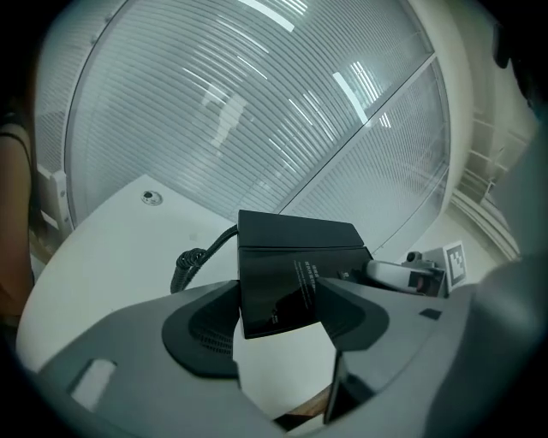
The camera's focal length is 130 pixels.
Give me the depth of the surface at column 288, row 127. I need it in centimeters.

37.9 cm

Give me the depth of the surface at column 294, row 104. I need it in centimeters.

33.5 cm

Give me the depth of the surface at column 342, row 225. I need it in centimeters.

14.9 cm

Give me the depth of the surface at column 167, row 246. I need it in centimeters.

25.0 cm

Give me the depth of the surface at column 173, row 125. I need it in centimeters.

28.5 cm

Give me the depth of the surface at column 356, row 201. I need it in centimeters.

62.3 cm

